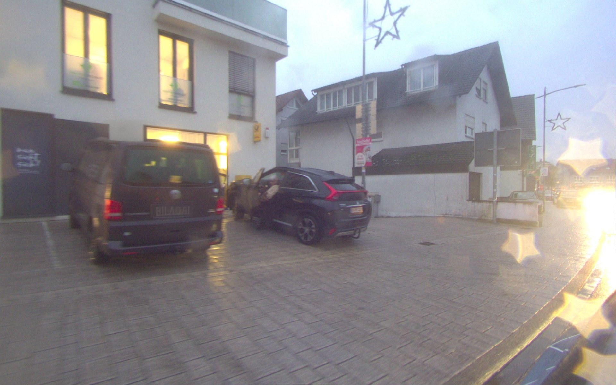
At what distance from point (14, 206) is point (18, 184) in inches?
20.5

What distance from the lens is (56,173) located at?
343 inches

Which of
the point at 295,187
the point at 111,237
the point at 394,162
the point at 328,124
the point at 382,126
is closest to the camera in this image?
the point at 111,237

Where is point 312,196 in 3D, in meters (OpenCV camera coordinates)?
(0.20, 0.16, 7.25)

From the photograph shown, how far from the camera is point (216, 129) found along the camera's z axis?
38.1 feet

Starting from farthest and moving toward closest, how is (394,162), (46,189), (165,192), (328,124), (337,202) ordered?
(328,124) > (394,162) > (46,189) > (337,202) > (165,192)

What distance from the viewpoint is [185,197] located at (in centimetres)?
497

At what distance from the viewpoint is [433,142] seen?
1926 cm

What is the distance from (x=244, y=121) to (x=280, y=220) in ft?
19.4

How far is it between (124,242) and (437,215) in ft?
48.2

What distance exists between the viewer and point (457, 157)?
15.9 meters

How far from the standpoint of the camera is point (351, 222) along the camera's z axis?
283 inches

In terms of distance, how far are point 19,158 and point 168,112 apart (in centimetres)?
403

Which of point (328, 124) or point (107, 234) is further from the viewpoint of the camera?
point (328, 124)

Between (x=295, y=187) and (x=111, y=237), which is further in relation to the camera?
(x=295, y=187)

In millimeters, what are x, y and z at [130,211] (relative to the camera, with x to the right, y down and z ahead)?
(-2454, 308, 4493)

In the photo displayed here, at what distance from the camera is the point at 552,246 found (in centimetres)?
868

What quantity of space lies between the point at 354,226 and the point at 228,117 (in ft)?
23.0

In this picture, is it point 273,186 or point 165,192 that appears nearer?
point 165,192

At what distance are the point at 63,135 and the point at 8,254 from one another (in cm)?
474

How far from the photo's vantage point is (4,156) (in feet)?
26.2

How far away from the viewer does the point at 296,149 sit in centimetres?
2812

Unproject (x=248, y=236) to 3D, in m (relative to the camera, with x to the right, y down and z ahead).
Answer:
(-1.27, 1.06, 7.35)
